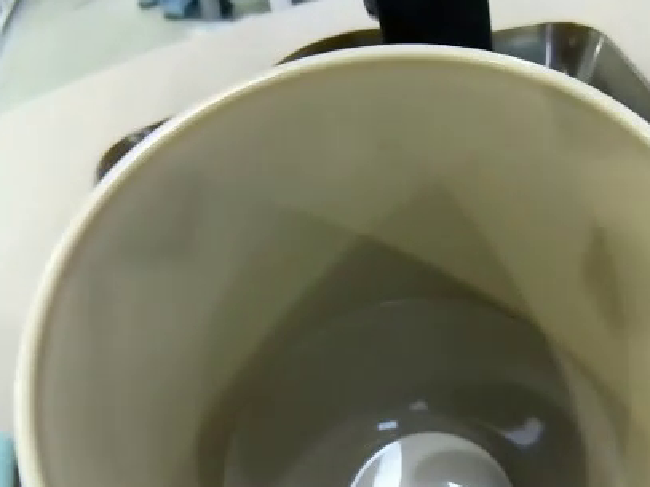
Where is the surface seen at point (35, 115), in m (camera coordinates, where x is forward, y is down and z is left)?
(0.391, -0.097, 0.216)

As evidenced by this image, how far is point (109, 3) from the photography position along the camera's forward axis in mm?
2405

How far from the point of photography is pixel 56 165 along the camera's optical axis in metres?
0.349

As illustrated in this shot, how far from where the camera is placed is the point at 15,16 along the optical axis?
2.619m

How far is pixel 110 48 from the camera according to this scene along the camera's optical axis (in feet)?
7.014

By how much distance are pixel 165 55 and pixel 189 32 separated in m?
1.863

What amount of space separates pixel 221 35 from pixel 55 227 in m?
0.181

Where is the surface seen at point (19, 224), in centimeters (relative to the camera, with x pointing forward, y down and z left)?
(32.5, -1.4, 18.8)

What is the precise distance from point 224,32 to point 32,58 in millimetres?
2327

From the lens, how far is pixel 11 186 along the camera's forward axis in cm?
34.8

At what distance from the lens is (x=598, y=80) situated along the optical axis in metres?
0.291

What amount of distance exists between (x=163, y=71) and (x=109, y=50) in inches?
79.39

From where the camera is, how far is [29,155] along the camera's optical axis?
0.363 meters

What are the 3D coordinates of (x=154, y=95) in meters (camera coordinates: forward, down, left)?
(0.372, -0.100, 0.115)

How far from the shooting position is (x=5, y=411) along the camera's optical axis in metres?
0.251

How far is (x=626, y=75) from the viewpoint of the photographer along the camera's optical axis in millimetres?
272
